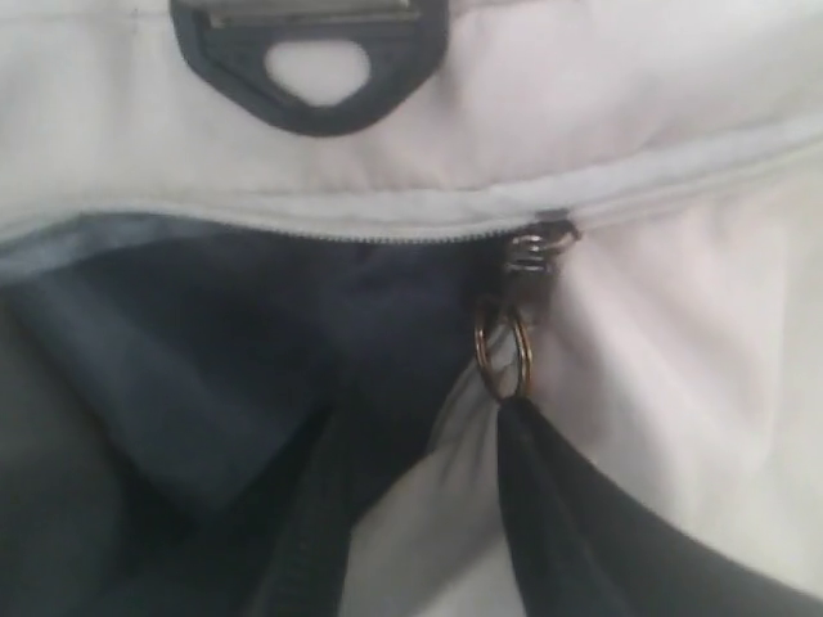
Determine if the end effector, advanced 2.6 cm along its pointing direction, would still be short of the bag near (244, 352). yes
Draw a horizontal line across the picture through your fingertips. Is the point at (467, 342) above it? Yes.
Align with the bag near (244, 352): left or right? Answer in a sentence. Relative to the gripper, the bag near (244, 352) is on the left.
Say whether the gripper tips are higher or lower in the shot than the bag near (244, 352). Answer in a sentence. The gripper tips are lower in the shot.
